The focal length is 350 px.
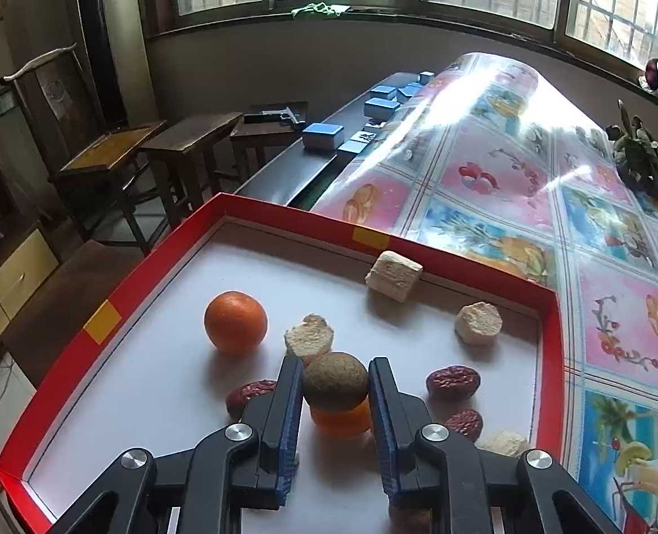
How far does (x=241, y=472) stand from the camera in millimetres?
67

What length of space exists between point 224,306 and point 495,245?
0.222 metres

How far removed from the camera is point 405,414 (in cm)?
8.5

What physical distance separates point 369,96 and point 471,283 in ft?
1.358

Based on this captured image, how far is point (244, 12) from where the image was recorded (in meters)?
1.299

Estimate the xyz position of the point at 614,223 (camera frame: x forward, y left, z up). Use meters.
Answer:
(0.301, -0.332, 0.057)

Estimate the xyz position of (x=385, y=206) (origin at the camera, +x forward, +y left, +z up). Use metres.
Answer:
(0.292, -0.048, 0.052)

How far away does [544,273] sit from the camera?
248 millimetres

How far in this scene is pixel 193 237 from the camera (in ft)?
0.801

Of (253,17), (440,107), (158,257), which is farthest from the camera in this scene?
(253,17)

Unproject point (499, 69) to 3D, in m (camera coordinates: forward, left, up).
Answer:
(0.465, -0.283, 0.337)

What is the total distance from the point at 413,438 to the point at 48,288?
878 millimetres

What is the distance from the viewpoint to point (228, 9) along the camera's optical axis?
131.6cm

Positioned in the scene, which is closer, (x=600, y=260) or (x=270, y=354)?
(x=270, y=354)

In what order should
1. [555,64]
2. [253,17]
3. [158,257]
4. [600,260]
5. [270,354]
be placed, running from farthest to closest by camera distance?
[253,17] → [555,64] → [600,260] → [158,257] → [270,354]

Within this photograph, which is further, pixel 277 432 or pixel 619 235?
pixel 619 235

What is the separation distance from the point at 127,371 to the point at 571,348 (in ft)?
0.966

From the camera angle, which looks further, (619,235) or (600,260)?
(619,235)

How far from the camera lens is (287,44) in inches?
49.53

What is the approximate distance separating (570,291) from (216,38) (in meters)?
1.706

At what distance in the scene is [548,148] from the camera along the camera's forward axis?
0.385 metres

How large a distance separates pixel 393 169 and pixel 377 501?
0.893ft

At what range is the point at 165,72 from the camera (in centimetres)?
148.5
